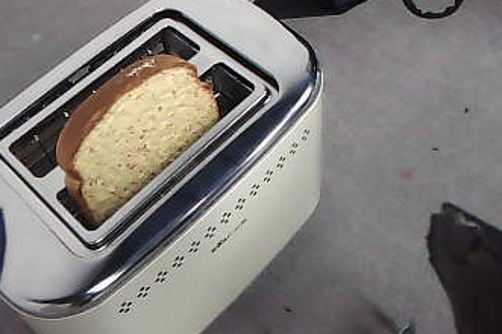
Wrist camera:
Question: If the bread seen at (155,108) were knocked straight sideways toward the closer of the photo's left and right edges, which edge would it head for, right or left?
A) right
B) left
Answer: B)

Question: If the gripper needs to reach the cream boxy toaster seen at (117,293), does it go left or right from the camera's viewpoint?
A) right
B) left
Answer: B)

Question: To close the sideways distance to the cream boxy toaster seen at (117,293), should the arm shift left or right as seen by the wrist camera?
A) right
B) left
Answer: B)

